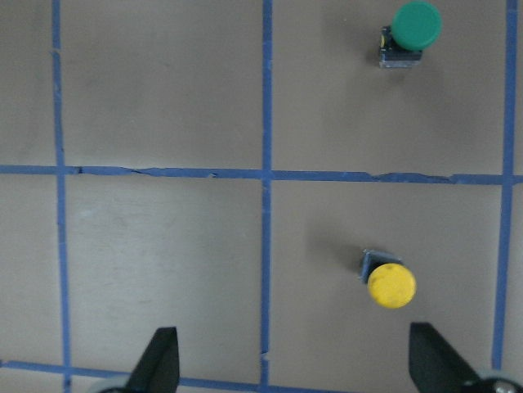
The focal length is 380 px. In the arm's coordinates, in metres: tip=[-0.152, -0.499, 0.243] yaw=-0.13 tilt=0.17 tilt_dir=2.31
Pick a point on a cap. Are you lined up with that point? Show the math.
Cap: at (391, 286)
Going straight down, the gripper lands at: (305, 249)
Offset right in the image ≈ 0.073 m
Offset up in the image ≈ -0.020 m
Image right, in the arm's axes = (cos(yaw), sin(yaw)) = (cos(-0.13), sin(-0.13)) = (0.992, -0.130)
Image up, in the arm's axes = (-sin(yaw), cos(yaw)) = (0.130, 0.992)
Move = offset right × image right + offset up × image up = 0.073 × (0.992, -0.130) + (-0.020) × (0.130, 0.992) = (0.070, -0.029) m
Goal = tip + move = (-0.152, -0.499) + (0.070, -0.029) = (-0.082, -0.528) m
Distance to move = √(0.070² + (-0.029)²) = 0.076 m
Lined up (within 0.02 m)? 0.076 ≥ 0.02, so no
